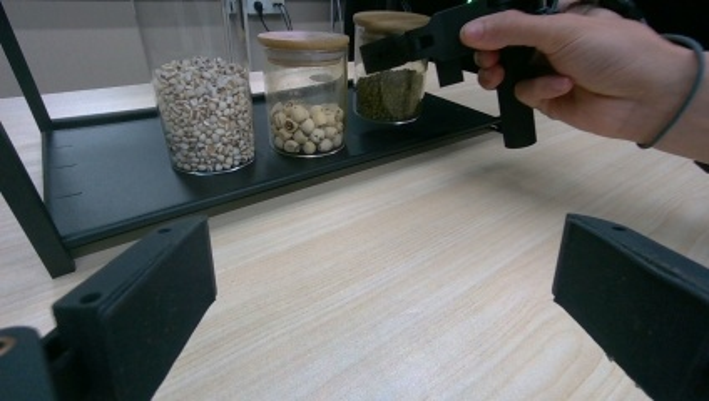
Compare the depth of the surface at <260, 224> and the surface at <142, 106>; which is closer to the camera? Tell me briefly.
Looks like the surface at <260, 224>.
